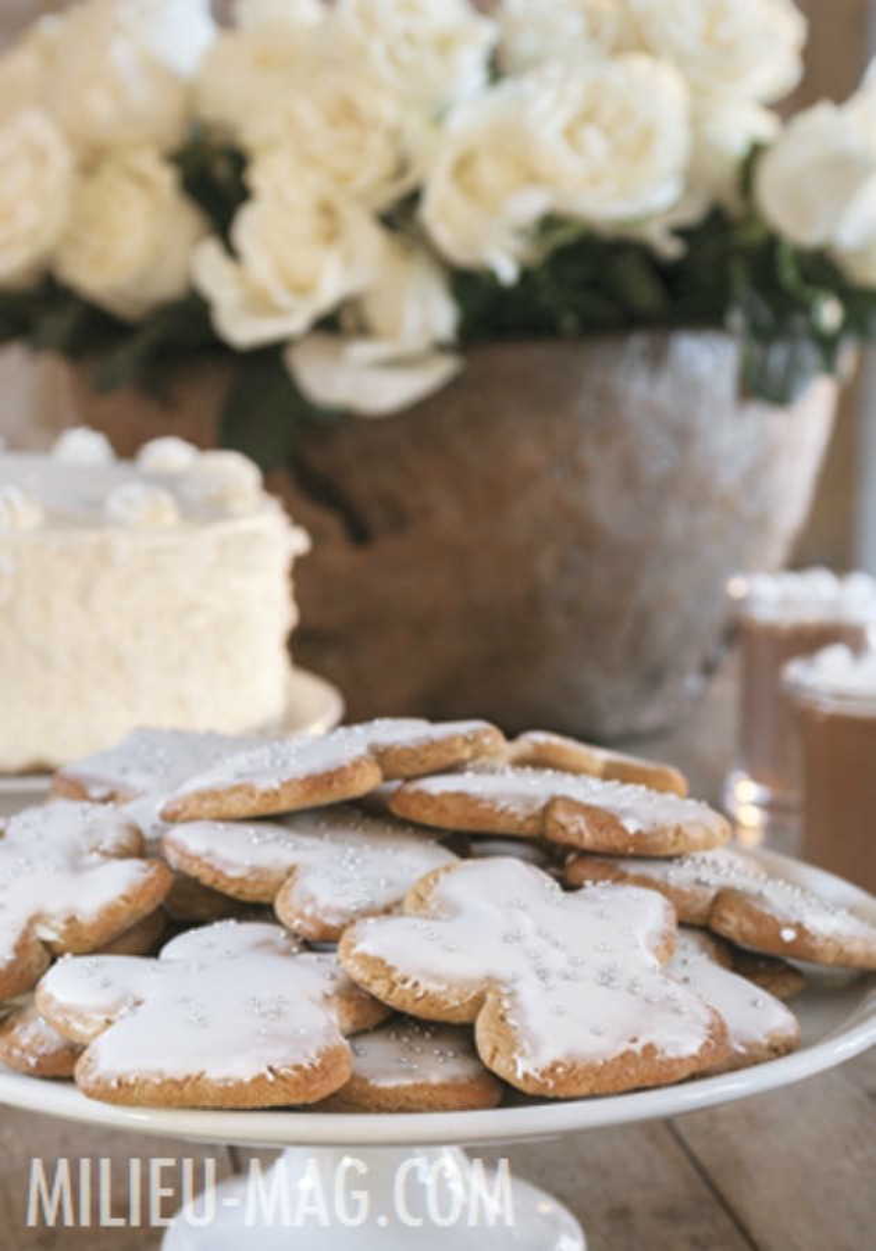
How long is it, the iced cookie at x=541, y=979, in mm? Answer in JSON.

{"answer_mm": 104}

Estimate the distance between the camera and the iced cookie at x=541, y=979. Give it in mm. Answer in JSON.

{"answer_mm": 735}

